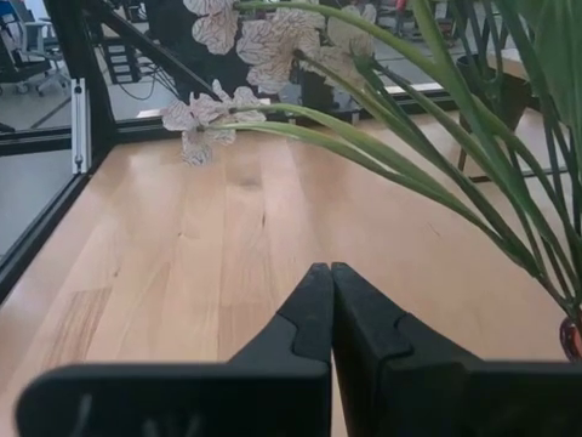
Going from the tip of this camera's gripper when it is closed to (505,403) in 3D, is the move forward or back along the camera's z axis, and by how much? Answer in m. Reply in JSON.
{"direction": "back", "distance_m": 0.075}

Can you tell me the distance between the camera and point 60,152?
63.7 centimetres

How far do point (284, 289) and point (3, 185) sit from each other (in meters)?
2.796

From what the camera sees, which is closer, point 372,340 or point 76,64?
point 372,340

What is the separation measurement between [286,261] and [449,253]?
0.485ft

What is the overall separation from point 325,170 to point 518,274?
261 mm

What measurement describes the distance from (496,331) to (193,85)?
1.742 ft

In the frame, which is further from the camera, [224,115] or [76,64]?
[76,64]

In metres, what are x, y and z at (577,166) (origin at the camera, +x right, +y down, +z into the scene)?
(0.096, -0.017, 0.130)

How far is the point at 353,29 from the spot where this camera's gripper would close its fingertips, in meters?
0.093

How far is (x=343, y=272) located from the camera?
3.82 inches

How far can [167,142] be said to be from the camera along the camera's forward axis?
2.089ft

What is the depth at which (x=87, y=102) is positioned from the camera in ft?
1.933

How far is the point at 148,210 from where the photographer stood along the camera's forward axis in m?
0.456

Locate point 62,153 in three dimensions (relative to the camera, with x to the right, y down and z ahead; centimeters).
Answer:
(-36.7, -10.4, 63.3)

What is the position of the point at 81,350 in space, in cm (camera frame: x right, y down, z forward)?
(-15.2, 9.6, 28.7)

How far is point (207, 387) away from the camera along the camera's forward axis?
0.034 meters

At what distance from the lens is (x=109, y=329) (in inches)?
11.90

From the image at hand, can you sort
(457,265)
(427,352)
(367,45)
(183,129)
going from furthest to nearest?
(457,265), (183,129), (367,45), (427,352)

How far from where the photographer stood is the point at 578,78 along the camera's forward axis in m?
0.121

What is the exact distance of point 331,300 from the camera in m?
0.081

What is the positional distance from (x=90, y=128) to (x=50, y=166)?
0.082 metres

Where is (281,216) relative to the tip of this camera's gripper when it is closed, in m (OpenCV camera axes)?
(-0.021, -0.020, 0.318)

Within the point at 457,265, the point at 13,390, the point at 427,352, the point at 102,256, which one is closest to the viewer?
the point at 427,352

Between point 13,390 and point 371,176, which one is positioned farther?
point 371,176

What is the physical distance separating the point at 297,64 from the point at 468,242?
285 millimetres

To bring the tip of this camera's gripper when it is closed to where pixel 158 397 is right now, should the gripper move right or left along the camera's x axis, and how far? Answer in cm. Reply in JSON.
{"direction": "left", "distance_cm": 2.3}
